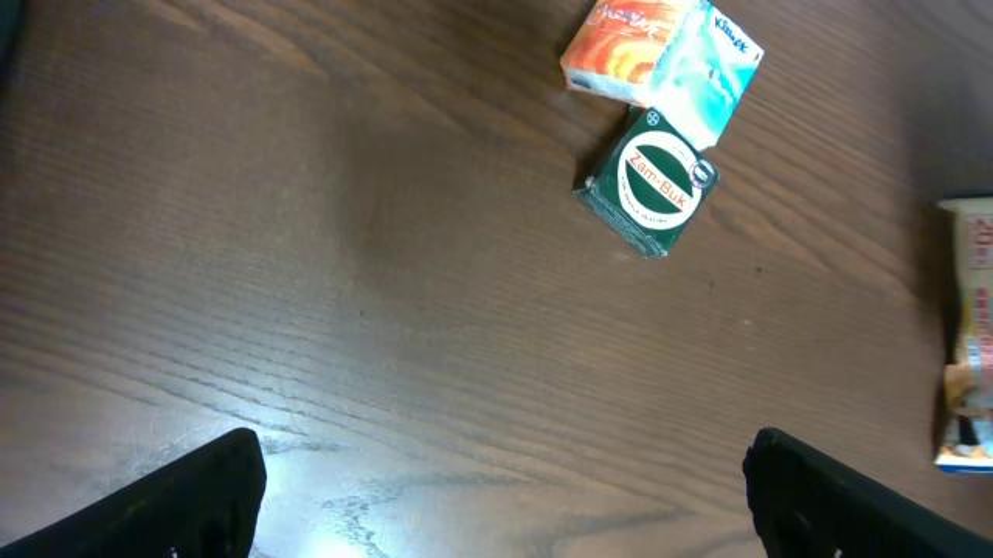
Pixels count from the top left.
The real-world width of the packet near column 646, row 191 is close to 6 centimeters.
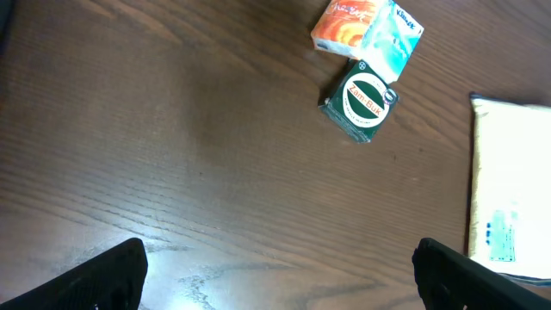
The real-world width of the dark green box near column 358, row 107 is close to 6 centimeters.
